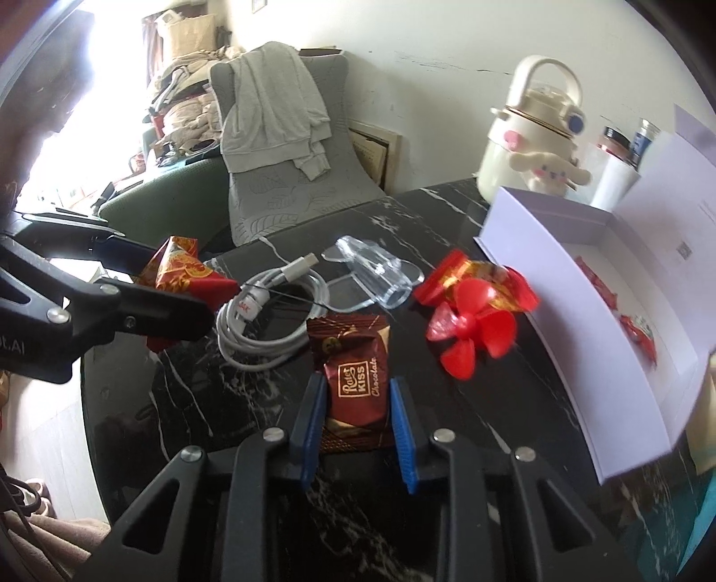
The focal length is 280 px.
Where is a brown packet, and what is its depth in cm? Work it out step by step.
Position in the image: (349, 344)
Opposite edges: (347, 313), (356, 451)
Span in pixels = sqrt((356 - 347)**2 + (451 - 313)**2) = 138 px
Real span ~ 6.7 cm
Depth = focal length * real span / span in pixels = 280 * 6.7 / 138 = 13.6 cm
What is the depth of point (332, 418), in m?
0.115
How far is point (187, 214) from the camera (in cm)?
73.8
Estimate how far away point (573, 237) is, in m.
0.239
